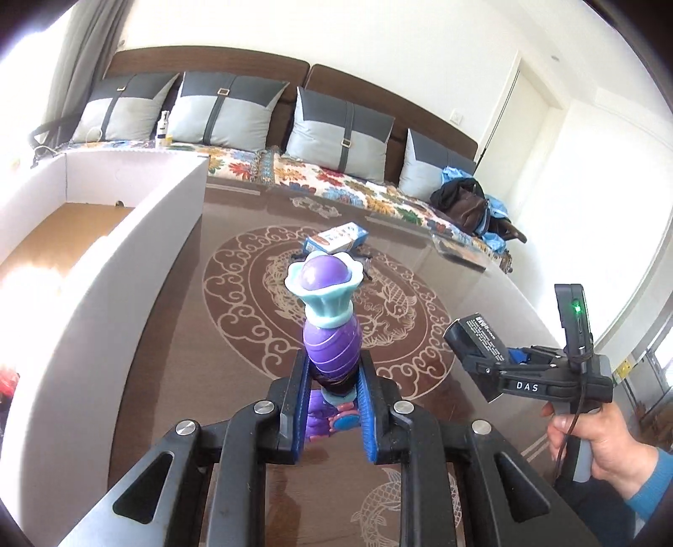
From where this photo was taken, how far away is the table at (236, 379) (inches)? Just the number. 8
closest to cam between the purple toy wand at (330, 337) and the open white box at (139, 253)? purple toy wand
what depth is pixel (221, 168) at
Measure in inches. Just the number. 30
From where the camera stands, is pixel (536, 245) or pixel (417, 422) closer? pixel (417, 422)
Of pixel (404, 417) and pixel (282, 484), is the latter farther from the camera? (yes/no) Yes
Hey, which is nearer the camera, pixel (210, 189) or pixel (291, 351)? pixel (291, 351)
